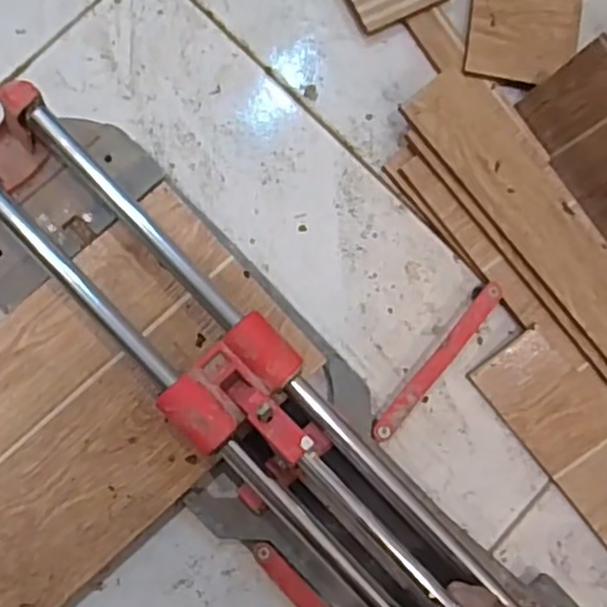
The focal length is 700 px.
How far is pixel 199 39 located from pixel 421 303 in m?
0.264

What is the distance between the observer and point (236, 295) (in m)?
0.479

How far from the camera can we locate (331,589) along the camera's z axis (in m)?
0.467

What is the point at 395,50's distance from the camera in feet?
1.870

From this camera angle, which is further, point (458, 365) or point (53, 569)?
point (458, 365)

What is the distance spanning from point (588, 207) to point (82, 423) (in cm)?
41.4

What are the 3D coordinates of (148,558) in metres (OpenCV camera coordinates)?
(-0.109, 0.180, 0.471)

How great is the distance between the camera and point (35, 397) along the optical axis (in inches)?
17.69

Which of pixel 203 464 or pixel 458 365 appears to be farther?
pixel 458 365

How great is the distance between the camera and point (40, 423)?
44.8cm

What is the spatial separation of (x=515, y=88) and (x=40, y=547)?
0.488 metres

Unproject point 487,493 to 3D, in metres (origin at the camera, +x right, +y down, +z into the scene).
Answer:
(0.135, 0.142, 0.520)

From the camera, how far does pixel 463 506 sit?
51.7 centimetres

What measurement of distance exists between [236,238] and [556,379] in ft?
0.836

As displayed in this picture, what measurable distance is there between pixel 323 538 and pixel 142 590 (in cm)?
14.1

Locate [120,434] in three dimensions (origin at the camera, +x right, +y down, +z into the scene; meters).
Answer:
(-0.124, 0.089, 0.454)

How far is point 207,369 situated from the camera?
0.422 metres

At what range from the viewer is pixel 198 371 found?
41.7 cm

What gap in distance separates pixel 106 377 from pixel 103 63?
0.240m

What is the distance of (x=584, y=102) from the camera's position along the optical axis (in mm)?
520
